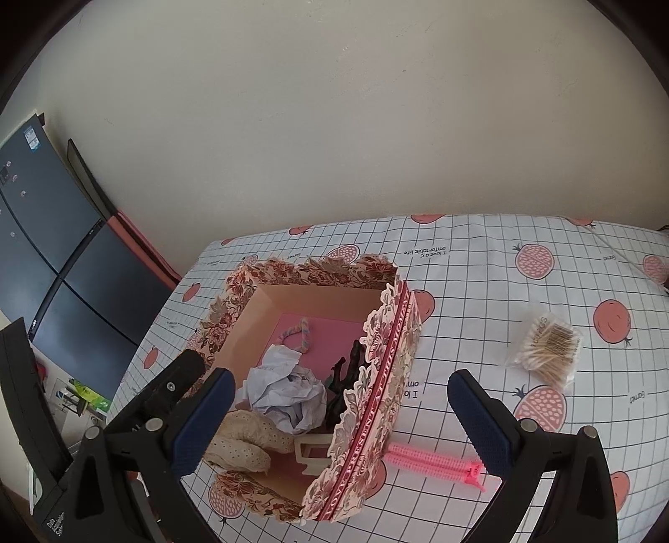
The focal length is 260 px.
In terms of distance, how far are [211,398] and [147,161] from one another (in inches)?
40.12

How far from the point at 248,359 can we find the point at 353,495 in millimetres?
246

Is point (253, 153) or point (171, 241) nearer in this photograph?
point (253, 153)

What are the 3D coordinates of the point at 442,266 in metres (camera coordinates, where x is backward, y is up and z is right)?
(-0.346, 0.041, 0.147)

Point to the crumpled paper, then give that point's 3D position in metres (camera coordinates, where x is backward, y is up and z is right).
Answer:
[289, 397], at (-0.214, -0.091, -0.045)

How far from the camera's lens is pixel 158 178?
0.712 m

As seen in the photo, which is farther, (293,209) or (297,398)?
(293,209)

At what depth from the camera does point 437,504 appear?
0.168 metres

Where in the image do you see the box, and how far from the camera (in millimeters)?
[368,401], 181 millimeters

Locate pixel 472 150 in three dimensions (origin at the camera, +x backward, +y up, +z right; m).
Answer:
(-0.347, 0.247, 0.228)

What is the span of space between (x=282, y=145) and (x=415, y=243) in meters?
0.356

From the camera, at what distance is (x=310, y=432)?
0.238 metres

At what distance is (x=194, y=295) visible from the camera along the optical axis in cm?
60.5

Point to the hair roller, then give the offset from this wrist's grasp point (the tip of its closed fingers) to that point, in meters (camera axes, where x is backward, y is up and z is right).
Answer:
(435, 460), offset (-0.054, -0.111, 0.085)

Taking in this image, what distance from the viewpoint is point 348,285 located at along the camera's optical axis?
0.934ft

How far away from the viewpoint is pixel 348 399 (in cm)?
16.2

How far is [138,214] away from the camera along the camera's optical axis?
1.015m

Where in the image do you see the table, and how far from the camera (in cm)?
[481,267], 31.4 cm

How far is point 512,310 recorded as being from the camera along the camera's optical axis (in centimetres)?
26.0

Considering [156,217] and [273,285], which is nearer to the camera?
[273,285]

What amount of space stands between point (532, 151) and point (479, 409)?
44.5 centimetres

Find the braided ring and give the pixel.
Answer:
(298, 336)
